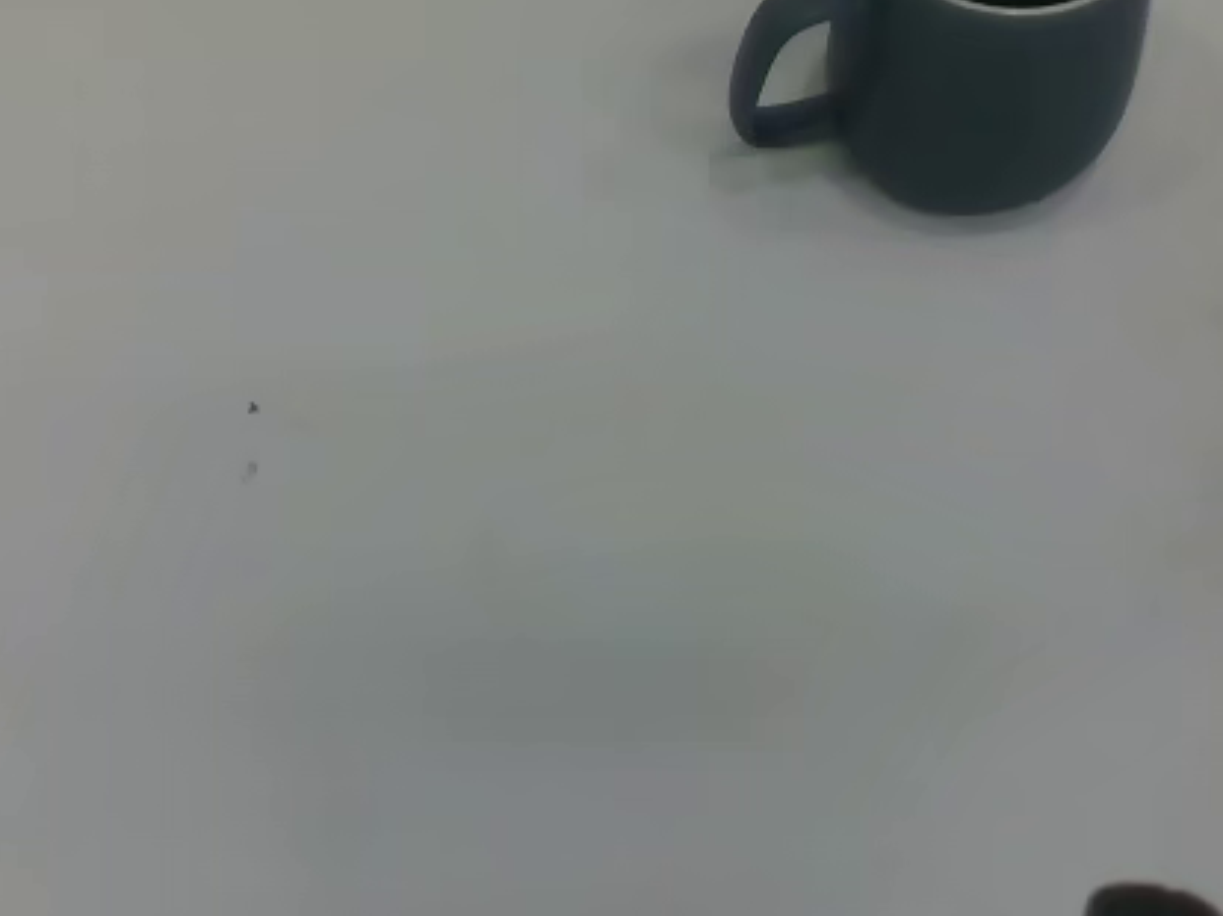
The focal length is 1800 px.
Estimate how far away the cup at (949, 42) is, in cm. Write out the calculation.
Actual size ≈ 11.7 cm
Endpoints: (740, 42), (1141, 42)
Size in the image = 1141 − 740 = 401 px
Depth = focal length × actual size / size in the image = 1800 × 11.7 / 401 = 52.5 cm
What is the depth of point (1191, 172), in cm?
57.3
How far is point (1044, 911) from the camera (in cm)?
47.0
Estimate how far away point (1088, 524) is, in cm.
51.9
